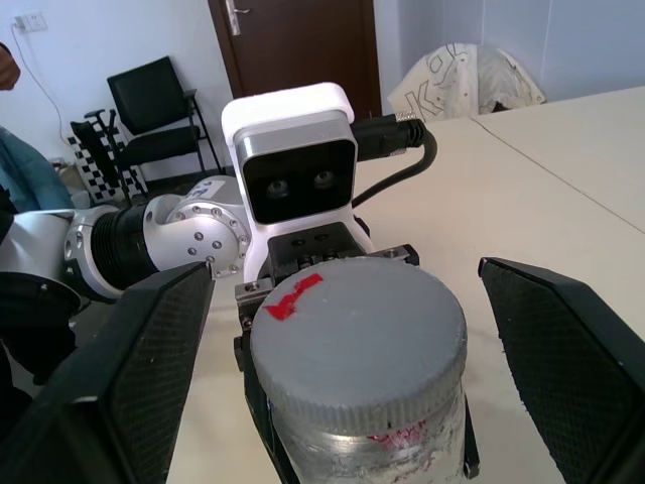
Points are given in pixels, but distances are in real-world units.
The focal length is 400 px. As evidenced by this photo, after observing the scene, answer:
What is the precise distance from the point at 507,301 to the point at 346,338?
0.123 ft

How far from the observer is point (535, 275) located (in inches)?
3.15

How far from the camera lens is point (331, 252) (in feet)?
0.513

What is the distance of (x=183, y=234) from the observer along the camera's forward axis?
238 mm

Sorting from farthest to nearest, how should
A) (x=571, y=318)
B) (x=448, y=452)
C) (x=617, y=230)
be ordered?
(x=617, y=230), (x=448, y=452), (x=571, y=318)

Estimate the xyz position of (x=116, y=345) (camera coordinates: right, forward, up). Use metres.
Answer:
(-0.031, 0.060, -0.016)

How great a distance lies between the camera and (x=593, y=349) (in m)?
0.063

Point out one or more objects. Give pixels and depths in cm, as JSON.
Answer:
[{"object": "lid", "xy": [357, 338], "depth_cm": 8.3}]

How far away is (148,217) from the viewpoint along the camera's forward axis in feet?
0.804

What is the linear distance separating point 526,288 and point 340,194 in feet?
0.295

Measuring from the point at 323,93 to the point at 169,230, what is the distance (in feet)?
0.466

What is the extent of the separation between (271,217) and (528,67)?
1332mm

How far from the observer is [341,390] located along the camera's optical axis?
74mm

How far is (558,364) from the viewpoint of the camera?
2.80 inches

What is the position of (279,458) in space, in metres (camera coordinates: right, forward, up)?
(-0.011, 0.111, -0.061)

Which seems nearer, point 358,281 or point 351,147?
point 358,281

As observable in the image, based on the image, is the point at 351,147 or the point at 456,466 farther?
the point at 351,147

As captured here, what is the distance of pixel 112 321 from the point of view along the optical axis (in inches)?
2.61
